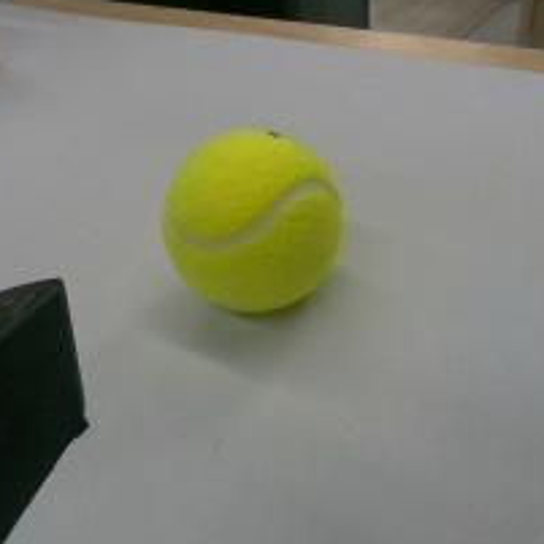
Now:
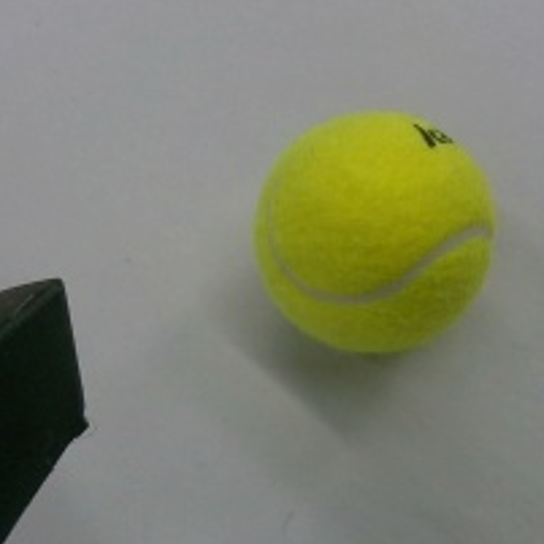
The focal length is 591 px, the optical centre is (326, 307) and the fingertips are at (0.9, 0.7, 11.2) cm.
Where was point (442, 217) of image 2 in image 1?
[288, 170]
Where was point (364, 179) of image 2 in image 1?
[228, 154]
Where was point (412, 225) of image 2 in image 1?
[267, 175]
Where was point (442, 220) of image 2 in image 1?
[288, 172]
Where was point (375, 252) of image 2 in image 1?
[244, 196]
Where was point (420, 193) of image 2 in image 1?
[269, 156]
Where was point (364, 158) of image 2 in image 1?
[227, 143]
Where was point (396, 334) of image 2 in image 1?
[276, 265]
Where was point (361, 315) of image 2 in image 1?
[245, 250]
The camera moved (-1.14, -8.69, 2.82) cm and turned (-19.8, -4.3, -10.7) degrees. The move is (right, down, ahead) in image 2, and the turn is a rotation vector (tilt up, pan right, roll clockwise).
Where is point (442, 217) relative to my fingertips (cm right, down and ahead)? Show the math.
Match in image 1: (288, 170)
Lens distortion: small
With the camera's turn undone = (288, 170) rotated by (19.8, 4.3, 10.7) degrees = (382, -75)
Shift in y = -75 − 217 = -292 px
Pixels from centre = -75 − 307 = -382 px
Depth = (focal length × move down − pixels from centre × move ahead) ÷ shift = (591 × (-8.69) − (-382) × 2.82) ÷ (-292) = (-5135.79 − (-1077.24)) ÷ (-292) = -4058.55 ÷ (-292) = 13.9 cm
Right of the camera = (x − centre x) × depth ÷ focal length = (442 − 326) × 13.9 ÷ 591 = 2.7 cm
Down from the camera = (y − centre y) × depth ÷ focal length = (217 − 307) × 13.9 ÷ 591 = -2.1 cm
Offset = (right, down, depth) − fingertips = (2.7, -2.1, 13.9) − (0.9, 0.7, 11.2) = (1.8, -2.8, 2.7) cm
Is that point where the fingertips would close? no
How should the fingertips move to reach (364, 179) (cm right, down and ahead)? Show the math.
Match in image 1: (228, 154)
Lens distortion: small
With the camera's turn undone = (228, 154) rotated by (19.8, 4.3, 10.7) degrees = (316, -108)
Shift in y = -108 − 179 = -287 px
Pixels from centre = -108 − 307 = -415 px
Depth = (focal length × move down − pixels from centre × move ahead) ÷ shift = (591 × (-8.69) − (-415) × 2.82) ÷ (-287) = (-5135.79 − (-1170.3)) ÷ (-287) = -3965.49 ÷ (-287) = 13.8 cm
Right of the camera = (x − centre x) × depth ÷ focal length = (364 − 326) × 13.8 ÷ 591 = 0.9 cm
Down from the camera = (y − centre y) × depth ÷ focal length = (179 − 307) × 13.8 ÷ 591 = -3.0 cm
Offset = (right, down, depth) − fingertips = (0.9, -3.0, 13.8) − (0.9, 0.7, 11.2) = (0.0, -3.7, 2.6) cm
Is that point where the fingertips would close? no
